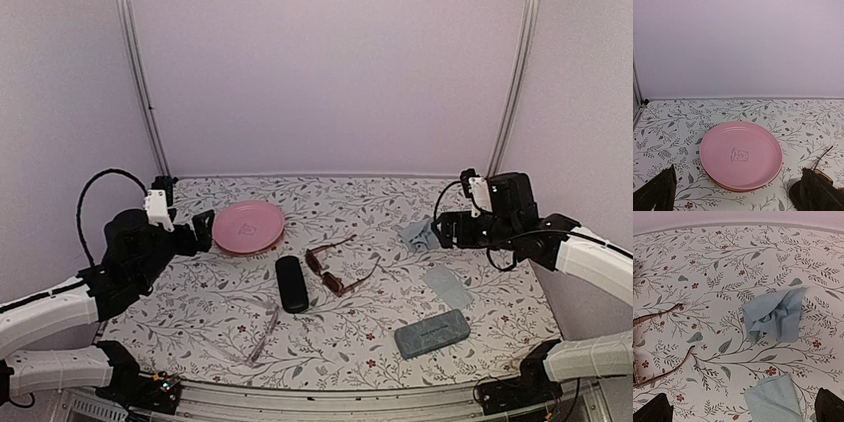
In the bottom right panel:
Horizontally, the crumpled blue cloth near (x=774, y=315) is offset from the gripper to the right.
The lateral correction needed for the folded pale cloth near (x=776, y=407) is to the right.
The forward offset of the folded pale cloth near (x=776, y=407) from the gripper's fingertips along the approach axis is 9.3 centimetres.
